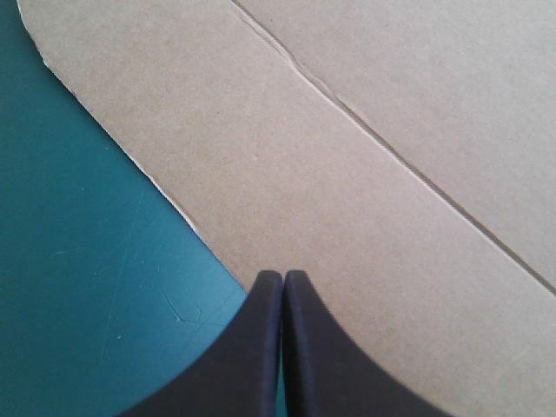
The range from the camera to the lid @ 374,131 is 9.2 inches.
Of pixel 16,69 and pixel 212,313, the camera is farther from pixel 16,69.
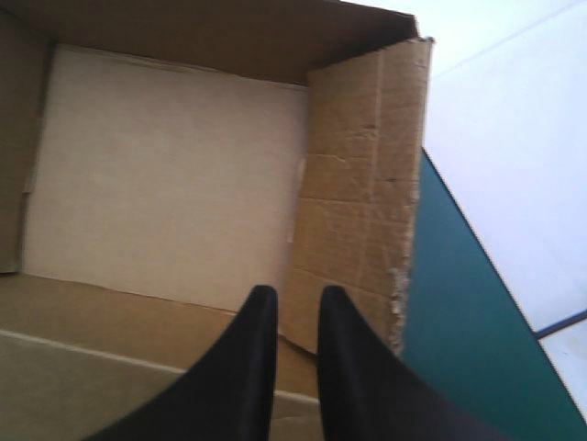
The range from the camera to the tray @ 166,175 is 13.4 inches.
